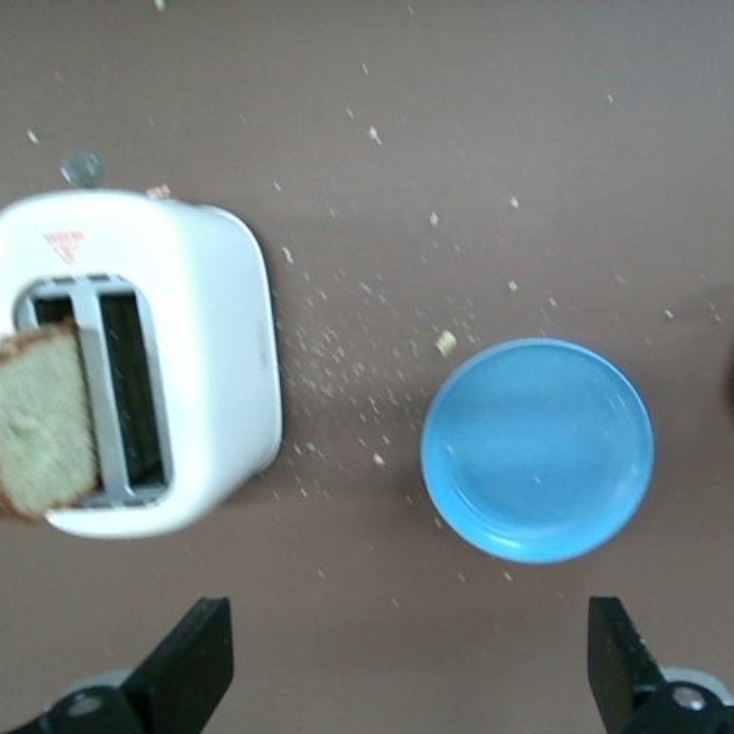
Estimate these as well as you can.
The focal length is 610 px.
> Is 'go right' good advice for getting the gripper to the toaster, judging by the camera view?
no
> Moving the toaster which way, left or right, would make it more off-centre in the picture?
left
